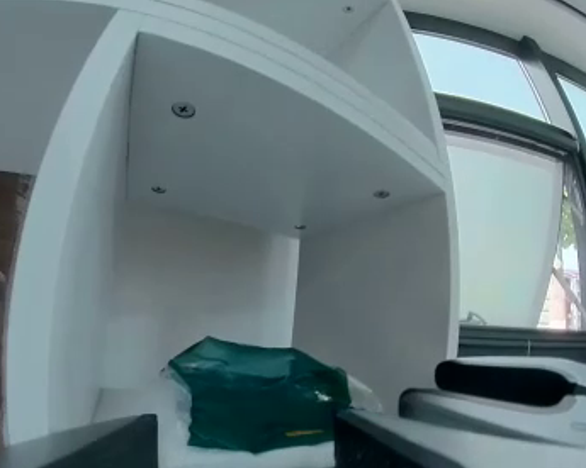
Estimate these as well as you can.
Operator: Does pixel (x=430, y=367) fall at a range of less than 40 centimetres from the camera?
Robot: yes
